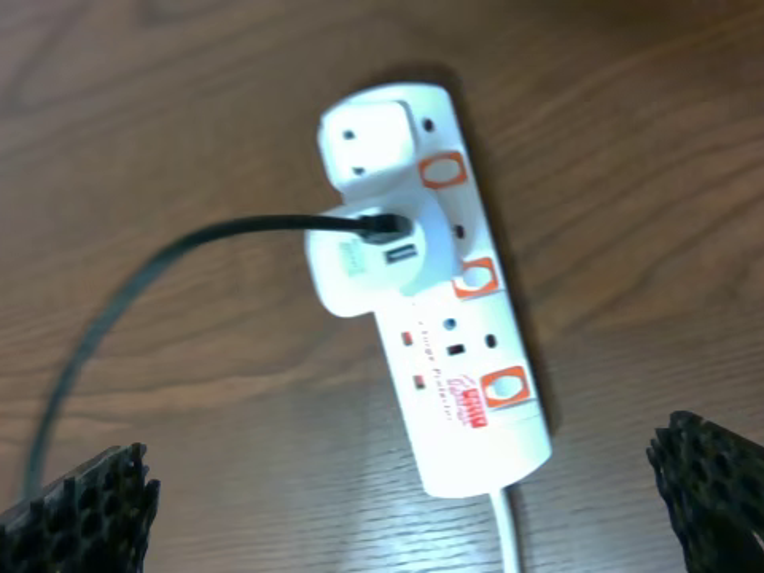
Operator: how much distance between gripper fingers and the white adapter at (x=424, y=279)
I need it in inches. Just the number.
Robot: 5.4
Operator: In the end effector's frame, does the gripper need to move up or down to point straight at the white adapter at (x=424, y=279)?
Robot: down
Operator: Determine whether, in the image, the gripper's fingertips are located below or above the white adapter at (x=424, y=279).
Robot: below
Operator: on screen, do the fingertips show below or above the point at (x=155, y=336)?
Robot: below
